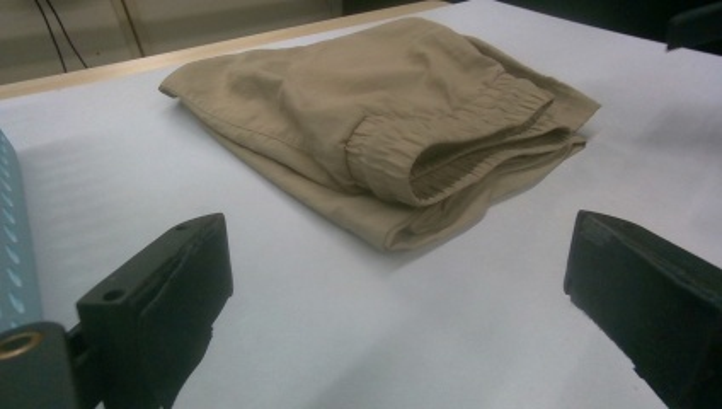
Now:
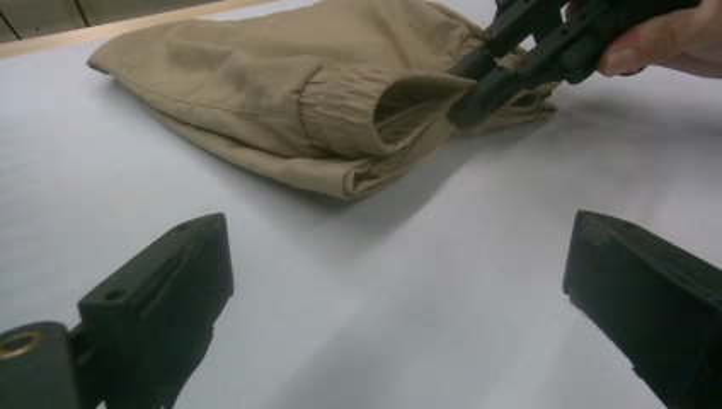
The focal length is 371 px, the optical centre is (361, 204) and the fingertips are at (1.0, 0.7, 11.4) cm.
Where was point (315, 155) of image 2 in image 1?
[359, 193]
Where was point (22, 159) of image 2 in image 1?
[103, 171]
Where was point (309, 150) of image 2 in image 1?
[353, 190]
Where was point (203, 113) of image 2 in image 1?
[263, 142]
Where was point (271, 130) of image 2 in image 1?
[322, 168]
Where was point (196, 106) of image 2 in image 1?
[257, 134]
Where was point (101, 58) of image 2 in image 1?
[172, 85]
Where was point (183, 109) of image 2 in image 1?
[243, 136]
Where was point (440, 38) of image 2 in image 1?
[477, 70]
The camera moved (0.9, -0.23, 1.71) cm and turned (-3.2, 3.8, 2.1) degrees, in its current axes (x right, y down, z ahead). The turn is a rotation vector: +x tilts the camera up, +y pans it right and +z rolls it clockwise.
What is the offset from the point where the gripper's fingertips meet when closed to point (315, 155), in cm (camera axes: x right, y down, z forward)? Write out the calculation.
Same point in image 1: (359, 193)
Lens distortion: small
Corrected for the turn = (359, 193) rotated by (3.2, -3.8, -2.1) degrees = (334, 173)
Disparity in x = 334 - 315 = 19 px
Pixels from centre = 334 - 361 = -27 px
Depth = (focal length × move right - pixels from centre × move ahead) / disparity = (371 × 0.9 - (-27) × 1.71) / 19 = (333.9 - (-46.17)) / 19 = 380.07 / 19 = 20.0 cm
Right of the camera = (x - centre x) × depth / focal length = (315 - 361) × 20.0 / 371 = -2.5 cm
Down from the camera = (y - centre y) × depth / focal length = (155 - 204) × 20.0 / 371 = -2.6 cm
Offset = (right, down, depth) - fingertips = (-2.5, -2.6, 20.0) - (1.0, 0.7, 11.4) = (-3.5, -3.3, 8.6) cm
Is that point where the fingertips would close? no
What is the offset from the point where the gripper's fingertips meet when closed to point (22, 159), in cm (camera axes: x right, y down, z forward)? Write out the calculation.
Same point in image 1: (103, 171)
Lens distortion: small
Corrected for the turn = (103, 171) rotated by (3.2, -3.8, -2.1) degrees = (61, 158)
Disparity in x = 61 - 22 = 39 px
Pixels from centre = 61 - 361 = -300 px
Depth = (focal length × move right - pixels from centre × move ahead) / disparity = (371 × 0.9 - (-300) × 1.71) / 39 = (333.9 - (-513)) / 39 = 846.9 / 39 = 21.7 cm
Right of the camera ≈ -20.0 cm
Down from the camera ≈ -2.7 cm
Offset = (right, down, depth) - fingertips = (-20.0, -2.7, 21.7) - (1.0, 0.7, 11.4) = (-21.0, -3.4, 10.3) cm
Is that point where the fingertips would close? no
